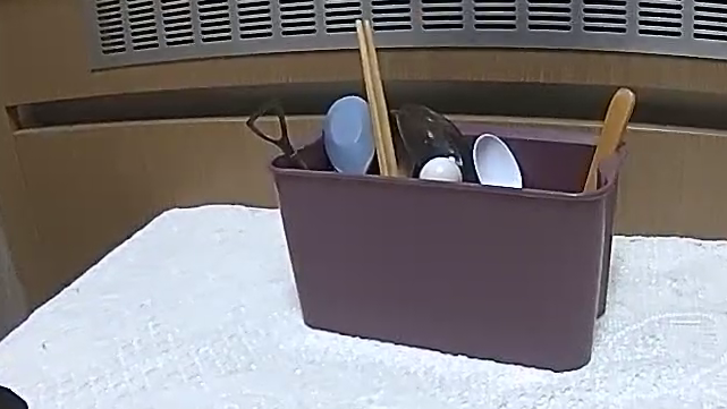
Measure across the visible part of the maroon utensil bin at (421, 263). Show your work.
Physical size ≈ 18.1 cm
Edge pixels: (282, 217), (609, 256)
Apparent size = √((609 − 282)² + (256 − 217)²) = 329 px
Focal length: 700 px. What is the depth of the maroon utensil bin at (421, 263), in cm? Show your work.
Depth = focal length × physical size ÷ apparent size = 700 × 18.1 ÷ 329 = 38.5 cm
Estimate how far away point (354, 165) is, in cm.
41.1
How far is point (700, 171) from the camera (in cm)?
46.7
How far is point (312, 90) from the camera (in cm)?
52.4
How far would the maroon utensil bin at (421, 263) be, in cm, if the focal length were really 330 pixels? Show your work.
Depth = focal length × physical size ÷ apparent size = 330 × 18.1 ÷ 329 = 18.2 cm
